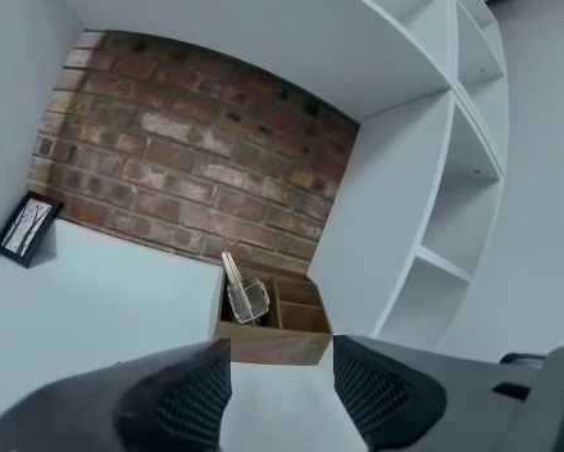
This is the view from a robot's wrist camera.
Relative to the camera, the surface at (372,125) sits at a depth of 14.8 inches.
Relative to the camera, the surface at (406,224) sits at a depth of 9.3 inches.
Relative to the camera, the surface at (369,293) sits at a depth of 10.1 inches.
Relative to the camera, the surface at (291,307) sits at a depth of 12.7 inches.
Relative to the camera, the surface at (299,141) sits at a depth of 18.2 inches.
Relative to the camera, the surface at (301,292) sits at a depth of 14.8 inches.
